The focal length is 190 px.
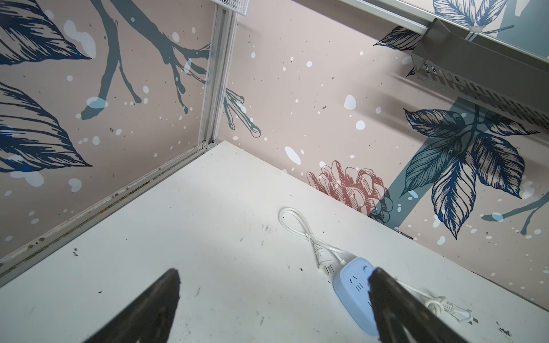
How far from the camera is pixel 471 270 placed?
0.556 metres

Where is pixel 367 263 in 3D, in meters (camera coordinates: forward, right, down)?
(0.378, 0.185, 0.178)

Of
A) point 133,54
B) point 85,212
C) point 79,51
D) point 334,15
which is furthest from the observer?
point 334,15

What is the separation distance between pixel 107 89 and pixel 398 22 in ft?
1.716

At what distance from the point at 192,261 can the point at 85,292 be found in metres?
0.123

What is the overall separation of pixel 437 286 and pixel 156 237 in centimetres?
59.5

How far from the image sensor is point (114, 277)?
25.5 cm

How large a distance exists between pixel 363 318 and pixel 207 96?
0.577 meters

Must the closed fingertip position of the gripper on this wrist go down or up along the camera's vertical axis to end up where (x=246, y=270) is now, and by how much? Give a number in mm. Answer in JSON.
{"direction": "down", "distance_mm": 109}

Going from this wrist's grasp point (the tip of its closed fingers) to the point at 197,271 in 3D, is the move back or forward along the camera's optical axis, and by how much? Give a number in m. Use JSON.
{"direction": "forward", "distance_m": 0.200}

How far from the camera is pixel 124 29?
292 millimetres

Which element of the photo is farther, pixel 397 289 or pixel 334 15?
pixel 334 15

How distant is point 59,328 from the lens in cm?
20.6

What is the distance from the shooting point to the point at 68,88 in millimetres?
261

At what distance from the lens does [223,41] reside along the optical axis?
18.75 inches

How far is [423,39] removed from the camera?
0.345 meters

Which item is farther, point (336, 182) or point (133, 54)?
point (336, 182)

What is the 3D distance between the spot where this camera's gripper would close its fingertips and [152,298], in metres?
0.050

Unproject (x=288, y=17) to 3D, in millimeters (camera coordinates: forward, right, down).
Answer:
(445, 36, -323)

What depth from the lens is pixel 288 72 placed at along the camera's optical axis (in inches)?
19.45

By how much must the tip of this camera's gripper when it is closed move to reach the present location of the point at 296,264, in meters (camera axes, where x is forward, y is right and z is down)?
(0.265, 0.043, 0.119)

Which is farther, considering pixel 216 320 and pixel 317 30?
pixel 317 30

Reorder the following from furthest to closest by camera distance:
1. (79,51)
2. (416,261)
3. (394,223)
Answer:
(394,223) > (416,261) > (79,51)

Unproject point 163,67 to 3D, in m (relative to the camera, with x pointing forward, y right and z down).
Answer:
(0.385, -0.218, -0.186)

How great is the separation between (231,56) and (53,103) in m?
0.375

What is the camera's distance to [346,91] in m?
0.475

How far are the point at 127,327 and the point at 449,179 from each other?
651mm
